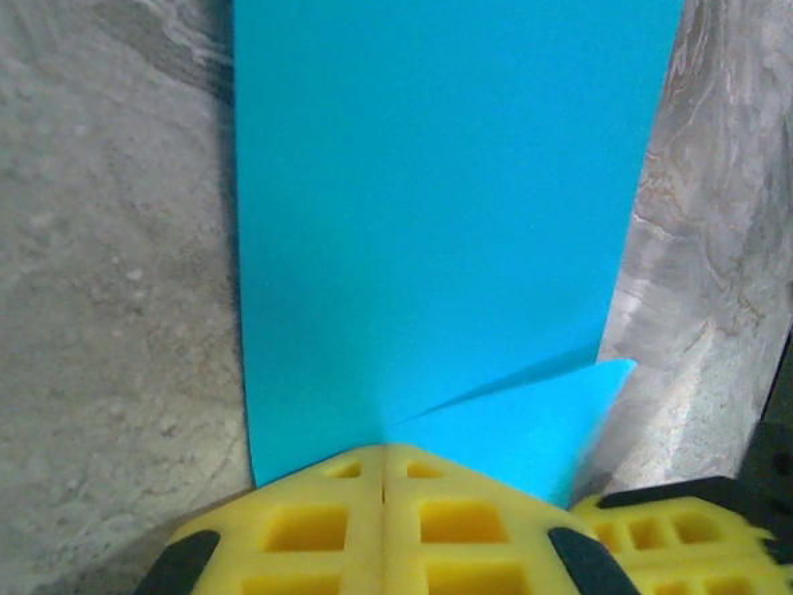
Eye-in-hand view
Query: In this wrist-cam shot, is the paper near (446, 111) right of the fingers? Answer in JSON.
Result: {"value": true}
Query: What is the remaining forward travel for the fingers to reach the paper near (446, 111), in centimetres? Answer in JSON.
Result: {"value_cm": 1.5}
